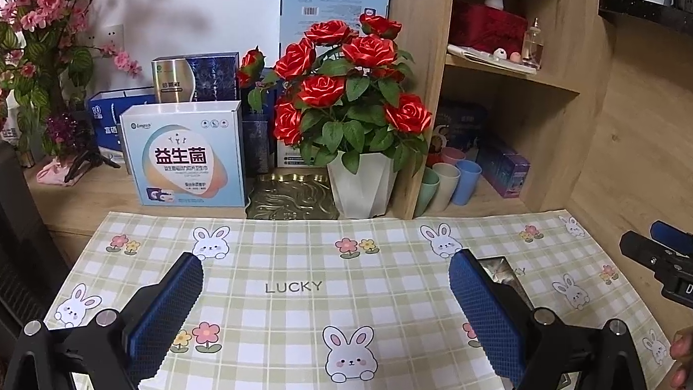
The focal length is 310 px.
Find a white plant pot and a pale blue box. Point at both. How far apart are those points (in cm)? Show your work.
White plant pot: pixel (363, 194), depth: about 62.3 cm
Pale blue box: pixel (183, 149), depth: about 61.2 cm
Offset across the image: about 39.5 cm
Depth offset = 62.3 - 61.2 = 1.1 cm
Straight-line distance = sqrt(offset across the image^2 + depth offset^2) = sqrt(39.5^2 + 1.1^2) = 39.5 cm
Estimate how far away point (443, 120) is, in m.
0.776
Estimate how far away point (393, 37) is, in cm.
50.9
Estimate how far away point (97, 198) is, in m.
0.667
